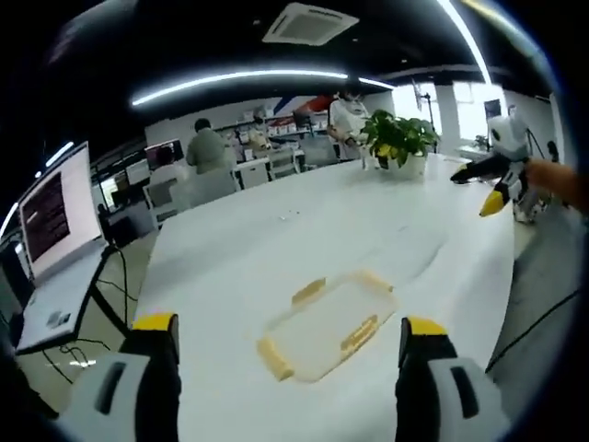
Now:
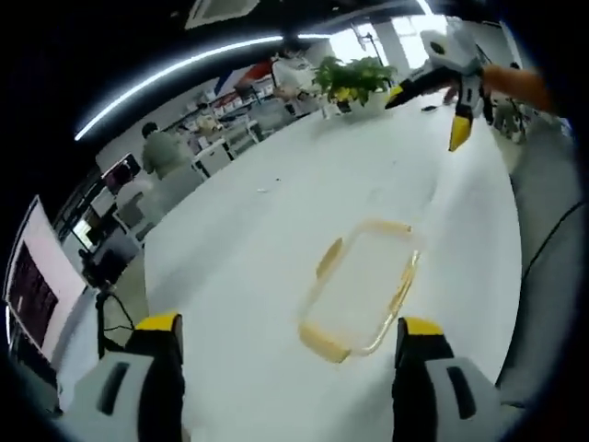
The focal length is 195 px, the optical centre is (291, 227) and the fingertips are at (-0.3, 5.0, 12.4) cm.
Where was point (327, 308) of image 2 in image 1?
[290, 331]
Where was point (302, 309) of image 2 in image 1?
[269, 326]
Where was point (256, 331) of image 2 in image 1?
[224, 330]
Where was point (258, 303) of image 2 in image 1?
[235, 309]
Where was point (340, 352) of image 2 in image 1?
[284, 370]
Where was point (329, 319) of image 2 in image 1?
[287, 341]
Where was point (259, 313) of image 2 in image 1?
[232, 317]
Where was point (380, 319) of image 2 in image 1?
[331, 357]
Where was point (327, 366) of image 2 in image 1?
[271, 380]
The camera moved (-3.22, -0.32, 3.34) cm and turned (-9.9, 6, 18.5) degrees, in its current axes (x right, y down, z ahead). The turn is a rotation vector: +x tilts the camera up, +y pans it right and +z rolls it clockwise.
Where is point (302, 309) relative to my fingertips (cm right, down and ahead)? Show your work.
In image 1: (269, 326)
Lens distortion: small
Corrected for the turn = (269, 326) rotated by (9.9, -6, -18.5) degrees = (276, 293)
Shift in x = 276 − 302 = -26 px
Pixels from centre = 276 − 291 = -15 px
Depth = (focal length × move right − pixels from centre × move ahead) / shift = (195 × (-3.22) − (-15) × 3.34) / (-26) = (-627.9 − (-50.1)) / (-26) = -577.8 / (-26) = 22.2 cm
Right of the camera ≈ 1.4 cm
Down from the camera ≈ 10.0 cm
Offset = (right, down, depth) − fingertips = (1.4, 10.0, 22.2) − (-0.3, 5.0, 12.4) = (1.7, 5.0, 9.8) cm
Is that point where the fingertips would close? no
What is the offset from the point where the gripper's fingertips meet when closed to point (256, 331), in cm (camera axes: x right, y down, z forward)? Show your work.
In image 1: (224, 330)
Lens distortion: too large to triangulate
Estimated depth ≈ 23.1 cm
Right of the camera ≈ -4.7 cm
Down from the camera ≈ 13.8 cm
Offset = (right, down, depth) − fingertips = (-4.7, 13.8, 23.1) − (-0.3, 5.0, 12.4) = (-4.4, 8.8, 10.7) cm
Is that point where the fingertips would close? no
